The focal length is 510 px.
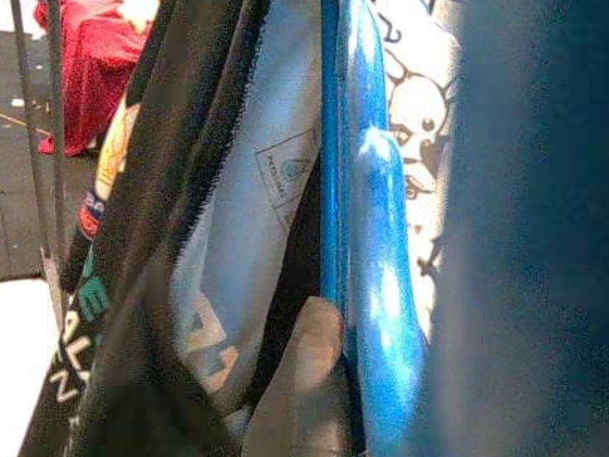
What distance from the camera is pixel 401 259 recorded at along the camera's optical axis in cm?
7.8

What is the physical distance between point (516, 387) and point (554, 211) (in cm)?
2.2

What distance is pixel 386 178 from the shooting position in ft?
0.270

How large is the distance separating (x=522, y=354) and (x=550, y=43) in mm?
38

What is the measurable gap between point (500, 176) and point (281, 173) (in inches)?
4.07

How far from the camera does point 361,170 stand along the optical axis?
8.4cm

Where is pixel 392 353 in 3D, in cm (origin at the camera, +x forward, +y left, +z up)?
(7.1, -1.2, -1.8)

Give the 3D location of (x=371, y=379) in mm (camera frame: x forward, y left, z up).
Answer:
(70, -9, -21)

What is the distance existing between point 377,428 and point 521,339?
0.023 m

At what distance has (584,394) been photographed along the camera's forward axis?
59 millimetres

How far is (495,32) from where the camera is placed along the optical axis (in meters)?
0.066

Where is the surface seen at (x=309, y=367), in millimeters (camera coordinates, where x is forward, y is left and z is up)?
(75, -1, -21)

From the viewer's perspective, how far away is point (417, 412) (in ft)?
0.220

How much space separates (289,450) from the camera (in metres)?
0.067

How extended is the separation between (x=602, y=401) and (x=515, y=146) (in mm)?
33

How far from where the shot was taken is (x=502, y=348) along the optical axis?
64mm

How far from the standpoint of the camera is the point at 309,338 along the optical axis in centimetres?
8.1
